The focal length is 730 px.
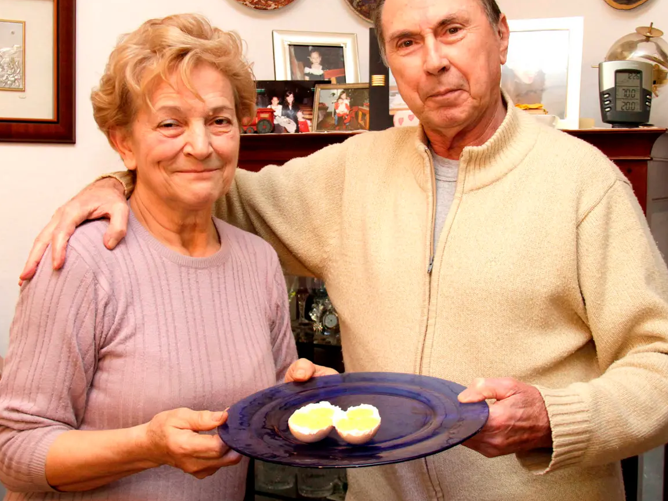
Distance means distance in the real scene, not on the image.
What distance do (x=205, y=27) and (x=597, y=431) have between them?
1.02 metres

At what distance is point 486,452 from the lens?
1.21 metres

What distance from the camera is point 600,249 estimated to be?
1.37 metres

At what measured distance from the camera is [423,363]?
1.46 metres

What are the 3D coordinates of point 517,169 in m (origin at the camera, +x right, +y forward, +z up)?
(0.37, 1.48, 0.16)

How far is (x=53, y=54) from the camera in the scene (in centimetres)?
246

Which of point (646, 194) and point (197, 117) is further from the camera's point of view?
point (646, 194)

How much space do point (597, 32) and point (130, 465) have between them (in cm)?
232

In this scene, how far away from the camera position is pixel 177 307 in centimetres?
138

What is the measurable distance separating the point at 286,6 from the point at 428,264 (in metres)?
1.78

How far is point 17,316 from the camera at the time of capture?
4.15 feet

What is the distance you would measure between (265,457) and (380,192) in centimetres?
77

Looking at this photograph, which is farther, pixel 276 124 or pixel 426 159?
pixel 276 124

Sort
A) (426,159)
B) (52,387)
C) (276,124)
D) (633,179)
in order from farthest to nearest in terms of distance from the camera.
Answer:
(276,124)
(633,179)
(426,159)
(52,387)

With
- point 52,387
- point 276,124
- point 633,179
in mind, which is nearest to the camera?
point 52,387

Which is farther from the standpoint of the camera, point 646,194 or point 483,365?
point 646,194

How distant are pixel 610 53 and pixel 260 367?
1.59 m

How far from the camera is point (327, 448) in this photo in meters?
1.11

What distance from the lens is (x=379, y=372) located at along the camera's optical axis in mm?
1370

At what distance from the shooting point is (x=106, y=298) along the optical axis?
1296 mm

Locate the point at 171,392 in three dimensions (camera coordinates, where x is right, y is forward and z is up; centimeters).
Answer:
(-29, 132, -26)

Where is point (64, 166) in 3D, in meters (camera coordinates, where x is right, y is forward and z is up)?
(-0.94, 2.51, 0.29)

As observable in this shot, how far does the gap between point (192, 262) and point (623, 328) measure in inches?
32.6
